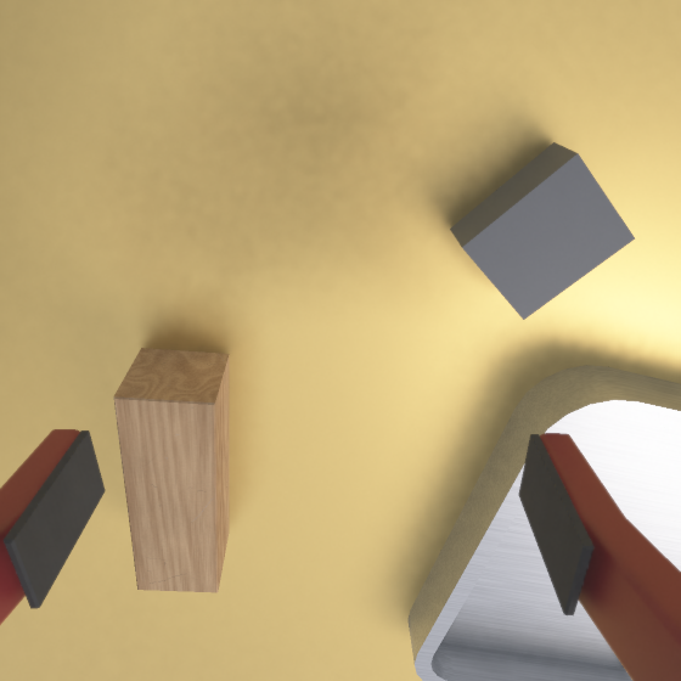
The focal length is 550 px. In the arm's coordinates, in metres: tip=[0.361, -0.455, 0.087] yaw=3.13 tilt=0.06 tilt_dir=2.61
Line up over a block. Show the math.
Block: pixel (176, 466)
Spot straight below the gripper: (313, 335)
Gap right in the image ≈ -0.048 m
Gap up in the image ≈ -0.033 m
Image right, in the arm's axes = (cos(yaw), sin(yaw)) = (cos(3.13), sin(3.13)) = (-1.000, 0.012)
Image up, in the arm's axes = (-sin(yaw), cos(yaw)) = (-0.012, -1.000)
Move = gap right × image right + gap up × image up = -0.048 × (-1.000, 0.012) + (-0.033) × (-0.012, -1.000) = (0.048, 0.032) m
New position = tip + move = (0.361, -0.455) + (0.048, 0.032) = (0.409, -0.423) m
Distance to move = √(0.048² + 0.032²) = 0.058 m
Lined up before the move (within 0.02 m)? 0.058 ≥ 0.02, so no
